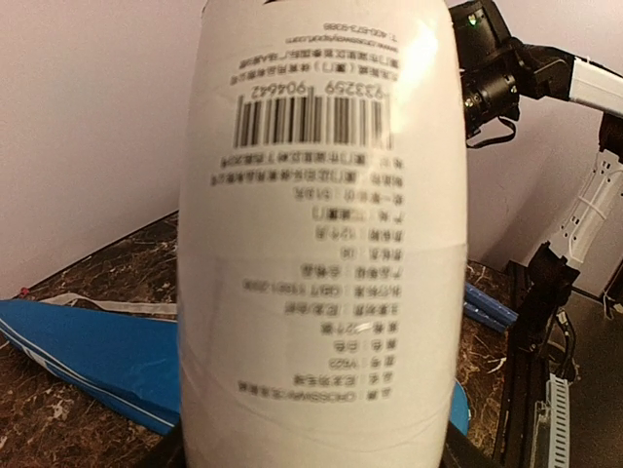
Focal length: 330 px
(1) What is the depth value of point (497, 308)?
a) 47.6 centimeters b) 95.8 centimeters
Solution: a)
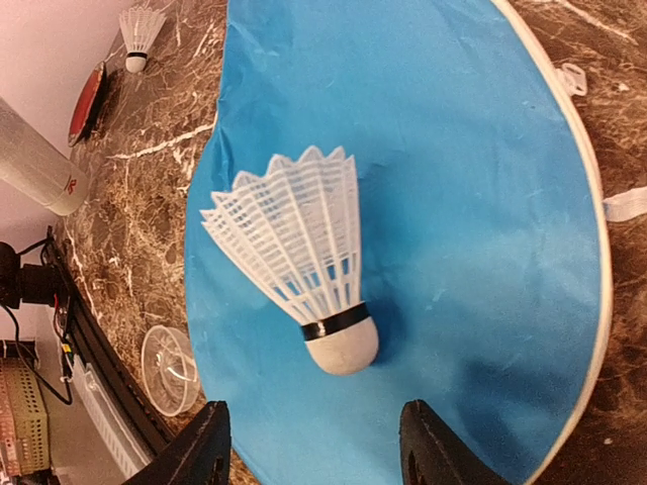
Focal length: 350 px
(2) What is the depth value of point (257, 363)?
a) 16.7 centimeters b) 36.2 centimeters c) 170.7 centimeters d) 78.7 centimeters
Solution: a)
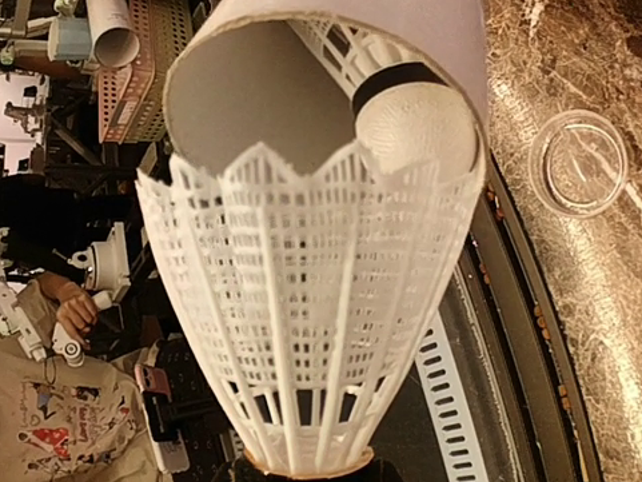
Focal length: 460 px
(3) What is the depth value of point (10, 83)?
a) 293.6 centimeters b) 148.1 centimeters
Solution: a)
